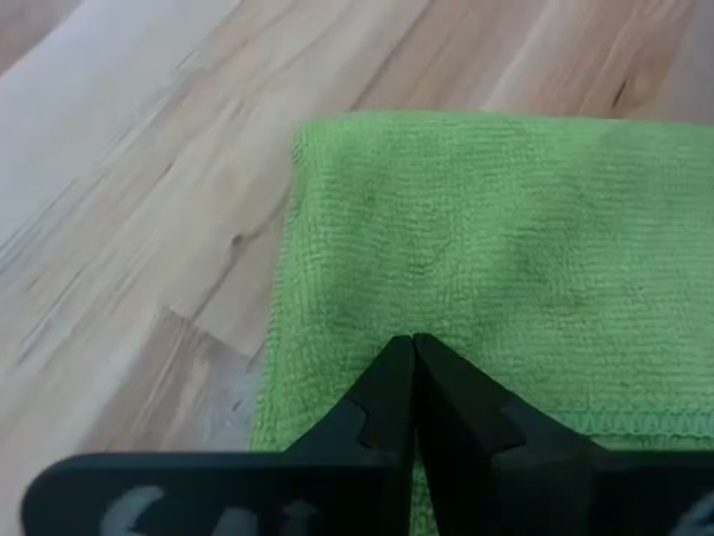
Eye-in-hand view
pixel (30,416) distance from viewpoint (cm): 10.7
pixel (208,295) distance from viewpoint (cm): 11.8
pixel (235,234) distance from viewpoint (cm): 12.5
